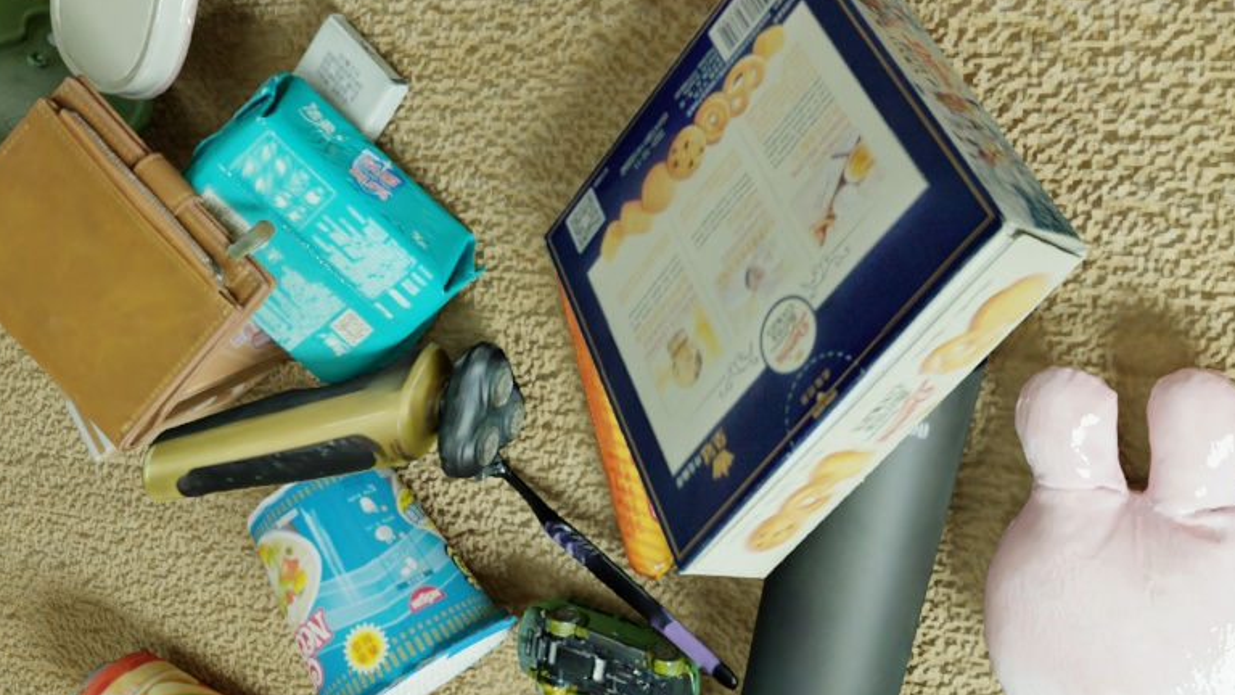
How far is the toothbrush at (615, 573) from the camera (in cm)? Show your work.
Opposite edges: (495, 468), (734, 688)
True size across the view ~ 14.6 cm
Size in the image = sqrt((734 - 495)**2 + (688 - 468)**2) = 325 px
Focal length ~ 1480 px
Depth = focal length * true size / size in the image = 1480 * 14.6 / 325 = 66.5 cm
